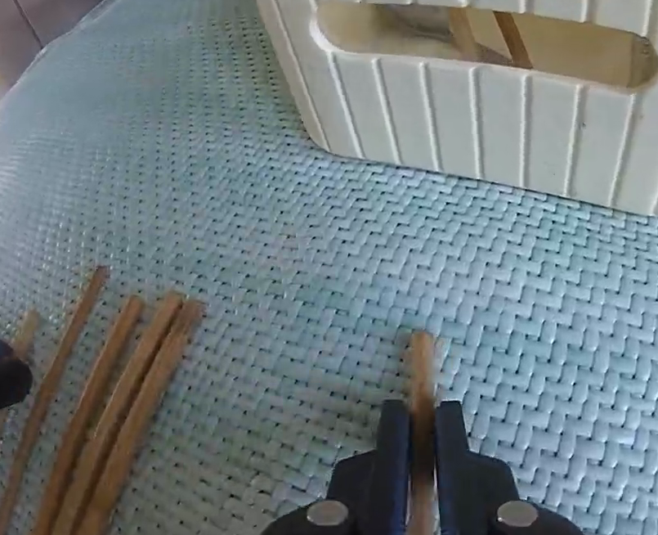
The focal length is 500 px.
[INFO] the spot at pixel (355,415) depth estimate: 131 mm.
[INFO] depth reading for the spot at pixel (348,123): 165 mm.
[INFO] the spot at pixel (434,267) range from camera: 149 mm.
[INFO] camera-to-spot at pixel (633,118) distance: 107 mm.
